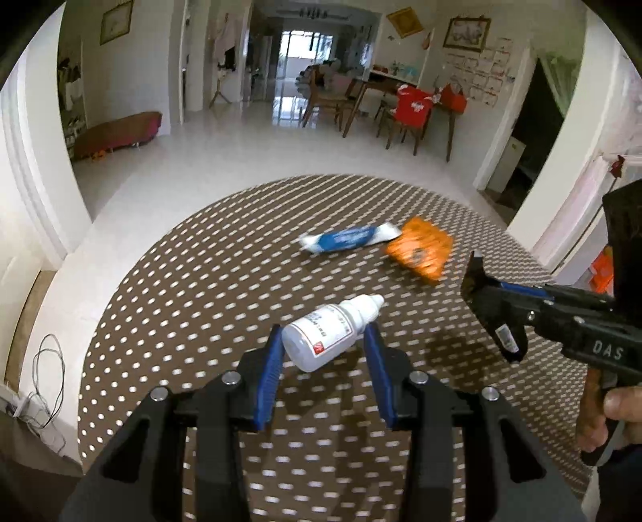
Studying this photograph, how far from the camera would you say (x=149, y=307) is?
5.69 inches

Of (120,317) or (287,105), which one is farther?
(287,105)

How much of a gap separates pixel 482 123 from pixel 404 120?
1.040 m

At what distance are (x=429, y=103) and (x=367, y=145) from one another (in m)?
0.943

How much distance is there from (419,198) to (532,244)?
187.3 cm

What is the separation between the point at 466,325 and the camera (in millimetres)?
181

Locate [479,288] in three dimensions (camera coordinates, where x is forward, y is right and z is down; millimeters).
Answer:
(149, 111, 14)

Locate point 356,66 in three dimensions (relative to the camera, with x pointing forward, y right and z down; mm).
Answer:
(3530, 638, -3881)

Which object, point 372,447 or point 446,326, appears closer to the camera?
point 372,447

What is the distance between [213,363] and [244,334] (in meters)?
0.028

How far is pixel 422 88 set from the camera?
3.204 metres

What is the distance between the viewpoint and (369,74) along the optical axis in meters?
3.266

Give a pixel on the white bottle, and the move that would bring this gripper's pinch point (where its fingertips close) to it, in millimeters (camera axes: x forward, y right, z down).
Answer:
(329, 335), offset (-15, 3, -3)

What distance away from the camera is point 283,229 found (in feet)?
0.718

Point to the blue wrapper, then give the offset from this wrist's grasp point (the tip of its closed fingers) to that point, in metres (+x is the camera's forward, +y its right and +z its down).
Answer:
(349,239), offset (0.083, 0.023, -0.060)

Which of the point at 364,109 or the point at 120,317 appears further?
the point at 364,109

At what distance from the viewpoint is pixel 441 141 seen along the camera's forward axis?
9.763 ft

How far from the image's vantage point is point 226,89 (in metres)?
3.125

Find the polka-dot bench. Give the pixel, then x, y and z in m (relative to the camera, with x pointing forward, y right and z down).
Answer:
(192,289), at (0.162, -0.095, 0.015)

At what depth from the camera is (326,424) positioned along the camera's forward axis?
12.2cm
